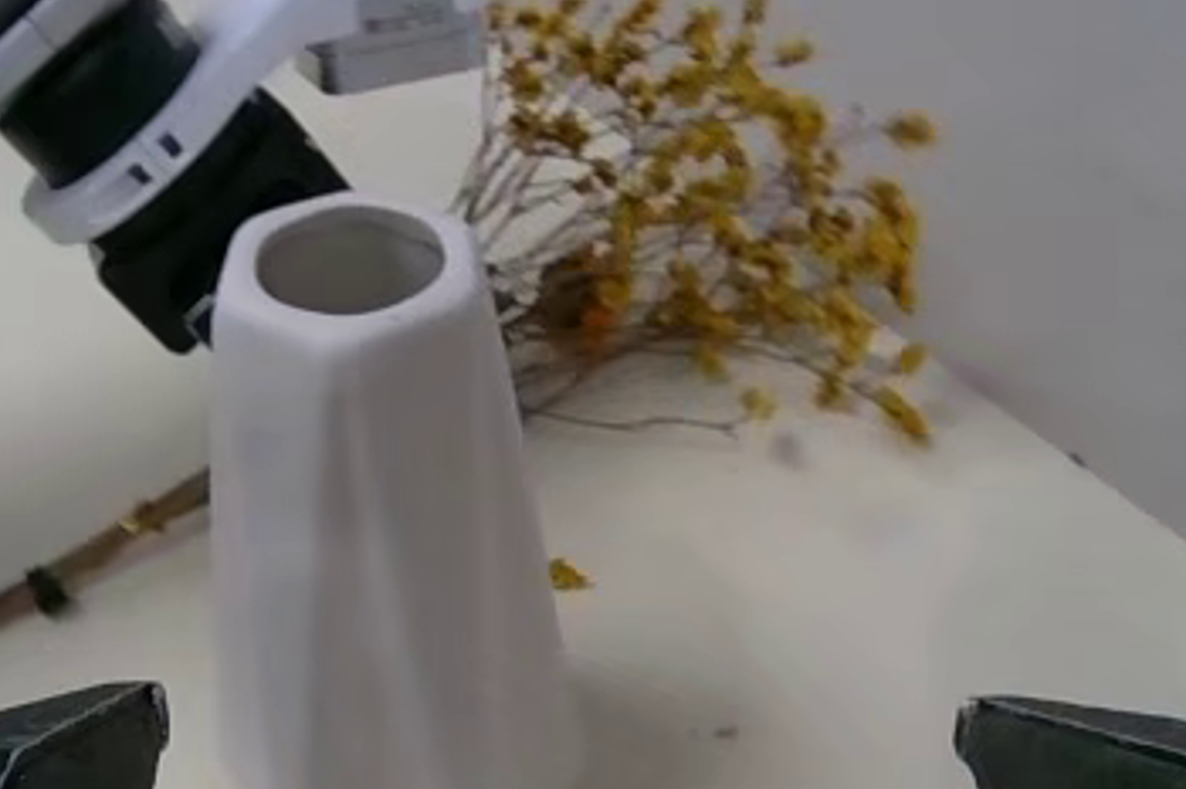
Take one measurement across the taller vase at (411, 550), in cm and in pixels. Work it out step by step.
Actual span ≈ 6.0 cm
Endpoints: (214, 590), (536, 525)
Apparent span = √((536 - 214)² + (590 - 525)²) = 328 px
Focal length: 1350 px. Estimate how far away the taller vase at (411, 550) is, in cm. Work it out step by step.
Distance = focal length · actual span / apparent span = 1350 · 6.0 / 328 = 24.7 cm
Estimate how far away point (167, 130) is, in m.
0.295
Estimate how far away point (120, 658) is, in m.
0.343
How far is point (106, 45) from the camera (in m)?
0.290
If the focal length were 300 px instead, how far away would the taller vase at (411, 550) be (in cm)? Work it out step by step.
Distance = focal length · actual span / apparent span = 300 · 6.0 / 328 = 5.5 cm
